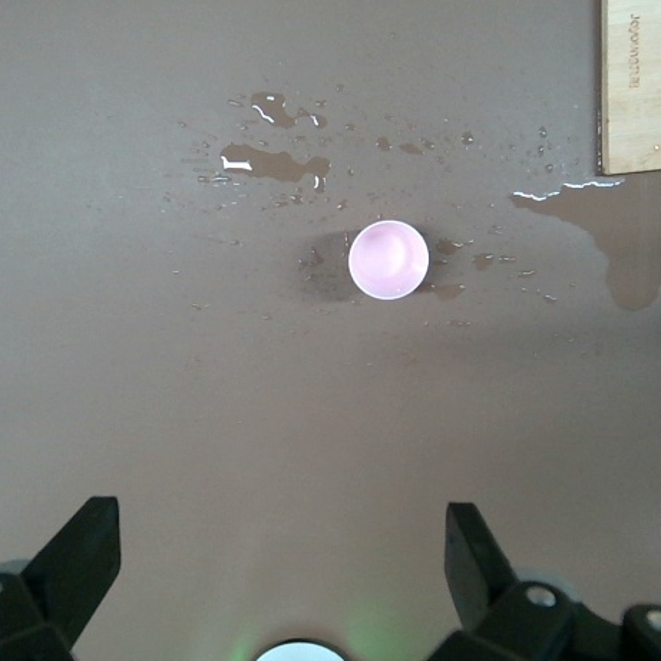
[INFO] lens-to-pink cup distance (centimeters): 59
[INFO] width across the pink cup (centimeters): 8
